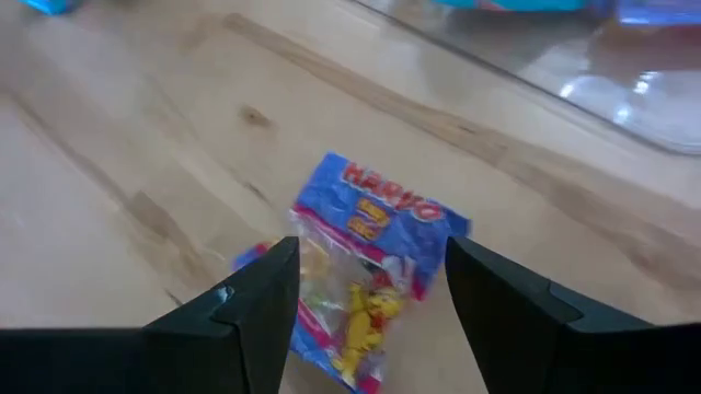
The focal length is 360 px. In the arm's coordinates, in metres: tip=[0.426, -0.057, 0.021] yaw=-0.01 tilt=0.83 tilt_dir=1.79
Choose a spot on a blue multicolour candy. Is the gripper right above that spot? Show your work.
Blue multicolour candy: pixel (367, 257)
Spot straight below the gripper: (391, 267)
Gap right in the image ≈ -0.009 m
Gap up in the image ≈ 0.004 m
Image right, in the arm's axes = (cos(yaw), sin(yaw)) = (cos(-0.01), sin(-0.01)) = (1.000, -0.010)
Image up, in the arm's axes = (-sin(yaw), cos(yaw)) = (0.010, 1.000)
Move = gap right * image right + gap up * image up = -0.009 * (1.000, -0.010) + 0.004 * (0.010, 1.000) = (-0.009, 0.004) m
New position = tip + move = (0.426, -0.057) + (-0.009, 0.004) = (0.417, -0.053) m
Distance to move = sqrt((-0.009)^2 + 0.004^2) = 0.010 m
Lined up (within 0.02 m)? 0.010 < 0.02, so yes
